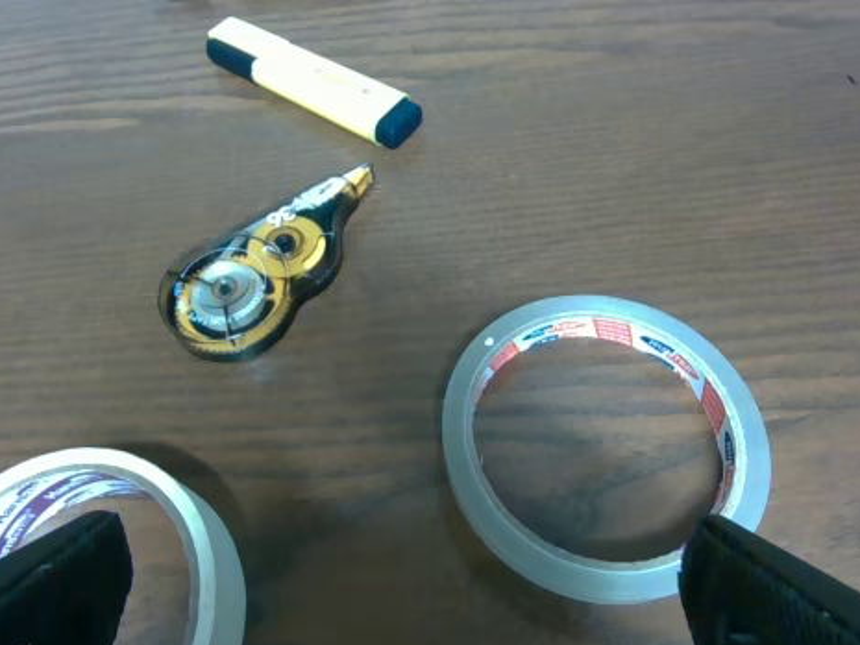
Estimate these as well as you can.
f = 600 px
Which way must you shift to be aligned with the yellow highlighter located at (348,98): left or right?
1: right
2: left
2
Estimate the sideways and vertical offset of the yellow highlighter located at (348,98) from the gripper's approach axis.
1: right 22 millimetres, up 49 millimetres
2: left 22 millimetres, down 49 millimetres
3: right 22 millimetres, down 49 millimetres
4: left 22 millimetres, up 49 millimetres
4
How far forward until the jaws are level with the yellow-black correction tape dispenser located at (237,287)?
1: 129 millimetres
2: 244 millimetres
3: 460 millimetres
1
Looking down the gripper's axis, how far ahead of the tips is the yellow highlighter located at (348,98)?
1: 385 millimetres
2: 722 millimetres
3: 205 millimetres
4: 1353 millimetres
3
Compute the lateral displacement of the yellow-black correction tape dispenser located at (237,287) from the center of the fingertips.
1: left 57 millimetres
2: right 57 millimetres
1
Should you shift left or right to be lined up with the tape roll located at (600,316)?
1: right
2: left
1
